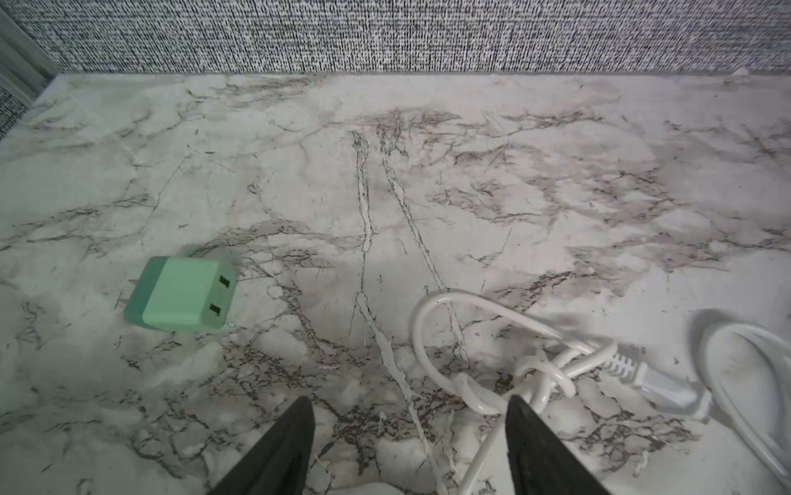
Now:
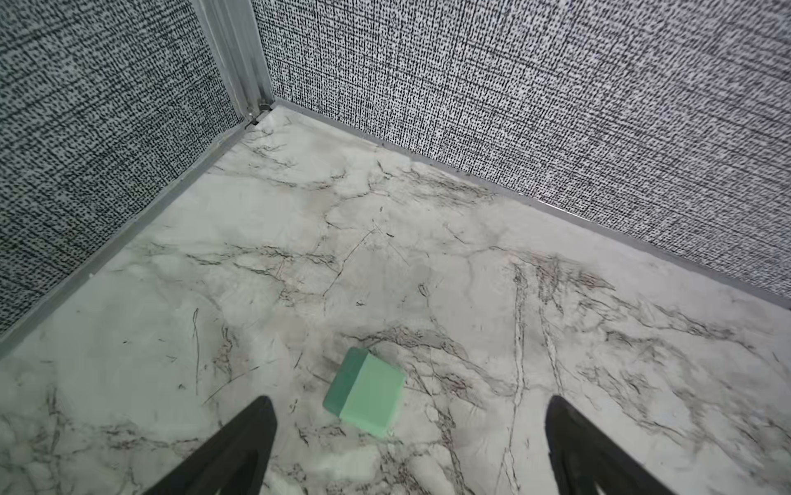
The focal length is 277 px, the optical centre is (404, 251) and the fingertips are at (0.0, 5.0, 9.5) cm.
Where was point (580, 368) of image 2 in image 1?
[430, 196]
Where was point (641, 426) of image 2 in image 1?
[496, 222]
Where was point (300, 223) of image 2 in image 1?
[102, 177]
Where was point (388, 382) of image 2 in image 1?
[197, 272]
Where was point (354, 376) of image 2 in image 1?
[154, 281]
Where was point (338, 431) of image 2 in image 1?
[172, 345]
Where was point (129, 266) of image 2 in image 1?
out of view
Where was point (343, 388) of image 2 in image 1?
[142, 296]
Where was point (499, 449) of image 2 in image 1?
[351, 294]
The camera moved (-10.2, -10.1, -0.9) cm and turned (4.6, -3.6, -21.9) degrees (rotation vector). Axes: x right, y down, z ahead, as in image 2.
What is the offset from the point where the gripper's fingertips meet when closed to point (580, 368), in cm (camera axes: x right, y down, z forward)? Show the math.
Match in image 1: (430, 196)
Lens distortion: small, but non-square pixels can throw off triangulation
Depth by eye ~ 23.0 cm
Right of the camera ~ 14.6 cm
Down from the camera ~ 9.0 cm
Offset = (right, down, depth) - fingertips = (14.6, 9.0, 23.0) - (0.0, 5.0, 9.5) = (14.6, 4.0, 13.5) cm
Between the fingers? no
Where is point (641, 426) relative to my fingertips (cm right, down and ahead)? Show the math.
Match in image 1: (496, 222)
Lens distortion: small, but non-square pixels can throw off triangulation
Depth by eye ~ 21.4 cm
Right of the camera ~ 18.4 cm
Down from the camera ~ 12.7 cm
Offset = (right, down, depth) - fingertips = (18.4, 12.7, 21.4) - (0.0, 5.0, 9.5) = (18.4, 7.7, 11.9) cm
Between the fingers? no
